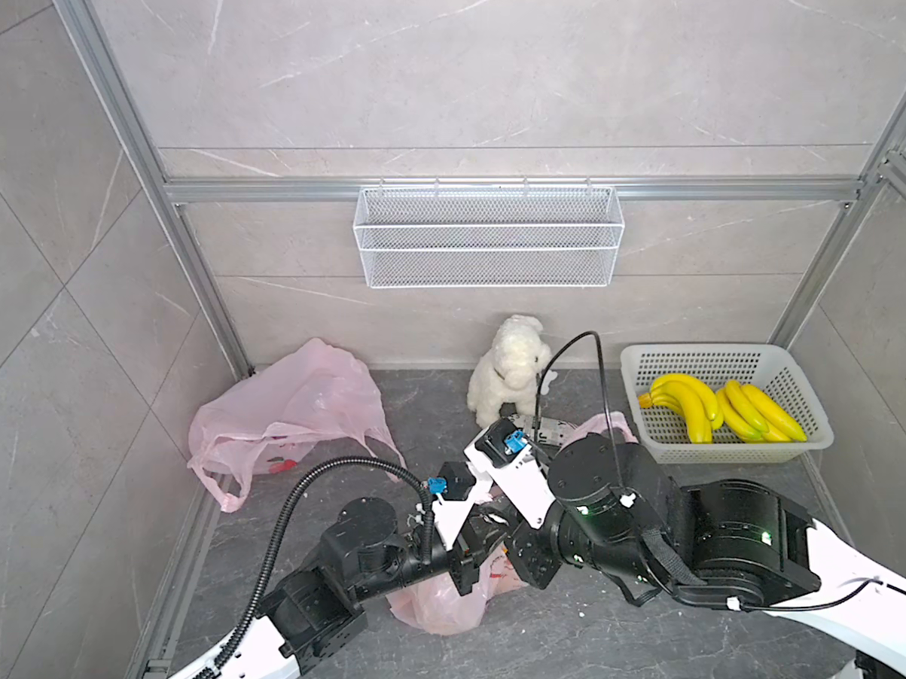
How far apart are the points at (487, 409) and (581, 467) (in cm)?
70.3
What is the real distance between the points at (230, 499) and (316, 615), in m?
0.38
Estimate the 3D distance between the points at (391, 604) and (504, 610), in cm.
18.3
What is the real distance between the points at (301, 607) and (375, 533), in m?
0.10
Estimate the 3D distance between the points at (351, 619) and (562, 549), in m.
0.22
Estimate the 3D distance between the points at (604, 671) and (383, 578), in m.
0.45
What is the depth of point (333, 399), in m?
1.10
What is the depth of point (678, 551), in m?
0.38
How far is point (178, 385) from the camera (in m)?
1.03
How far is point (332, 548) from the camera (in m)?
0.50
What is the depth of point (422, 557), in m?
0.57
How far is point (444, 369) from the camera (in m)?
1.22
